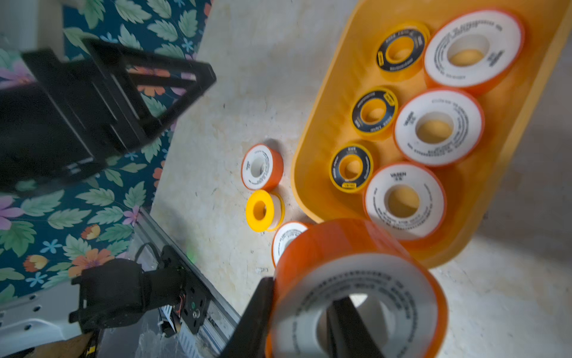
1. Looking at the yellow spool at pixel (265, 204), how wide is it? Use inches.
2in
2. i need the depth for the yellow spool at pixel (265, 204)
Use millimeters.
299mm
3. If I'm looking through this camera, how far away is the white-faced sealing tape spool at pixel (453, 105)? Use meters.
0.17m
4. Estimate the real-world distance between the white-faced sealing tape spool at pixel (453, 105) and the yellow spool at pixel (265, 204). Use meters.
0.24m
